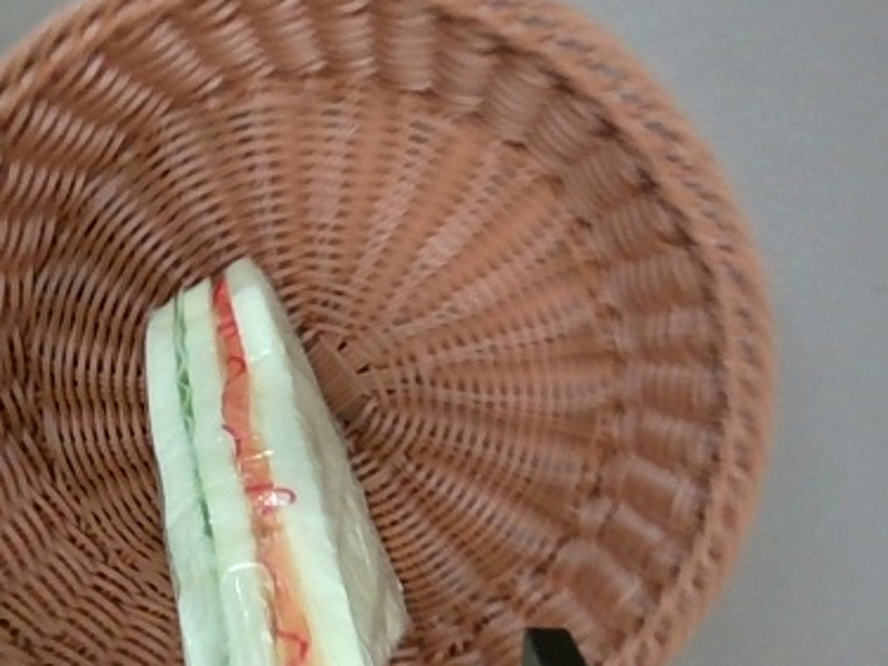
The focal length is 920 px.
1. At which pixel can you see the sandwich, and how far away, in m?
[260, 523], 0.263 meters
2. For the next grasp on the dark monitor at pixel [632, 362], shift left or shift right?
no dark monitor visible
